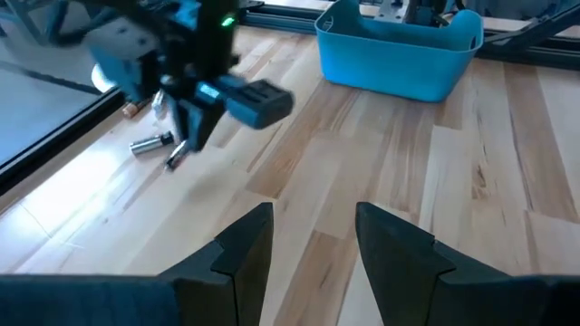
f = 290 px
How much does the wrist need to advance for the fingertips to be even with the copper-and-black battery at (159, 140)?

9.4 in

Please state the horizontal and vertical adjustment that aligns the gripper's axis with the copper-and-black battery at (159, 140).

Left 6.6 in and down 1.4 in

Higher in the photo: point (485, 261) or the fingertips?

The fingertips

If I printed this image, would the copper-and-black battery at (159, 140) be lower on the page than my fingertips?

No

